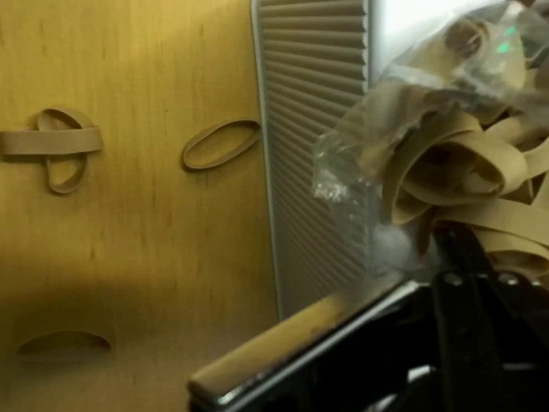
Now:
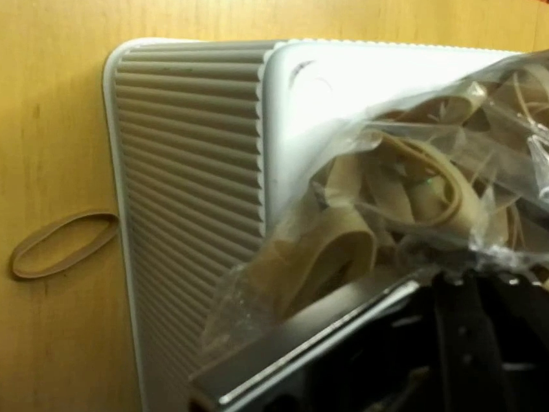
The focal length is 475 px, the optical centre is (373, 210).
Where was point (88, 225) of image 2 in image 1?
[238, 129]
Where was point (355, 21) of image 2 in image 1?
out of view
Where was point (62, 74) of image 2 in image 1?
out of view
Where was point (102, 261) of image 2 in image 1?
[248, 162]
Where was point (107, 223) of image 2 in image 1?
[252, 129]
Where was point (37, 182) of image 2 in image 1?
[201, 91]
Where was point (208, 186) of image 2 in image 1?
[326, 85]
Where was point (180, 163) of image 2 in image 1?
[306, 68]
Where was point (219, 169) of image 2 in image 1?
[334, 67]
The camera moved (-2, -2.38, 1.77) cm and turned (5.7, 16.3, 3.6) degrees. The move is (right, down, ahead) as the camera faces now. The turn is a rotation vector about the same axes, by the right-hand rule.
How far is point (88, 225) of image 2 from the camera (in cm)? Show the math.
In image 1: (238, 129)
Lens distortion: small
With the camera's turn undone = (238, 129) rotated by (-5.7, -16.3, -3.6) degrees = (73, 184)
Shift in y = 184 - 225 = -41 px
Pixels from centre = 184 - 210 = -26 px
Depth = (focal length * move down - pixels from centre * move ahead) / shift = (475 * (-2.38) - (-26) * 1.77) / (-41) = (-1130.5 - (-46.02)) / (-41) = -1084.48 / (-41) = 26.5 cm
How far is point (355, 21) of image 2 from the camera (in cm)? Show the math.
In image 1: out of view, so can't triangulate
Depth ≈ 36.4 cm
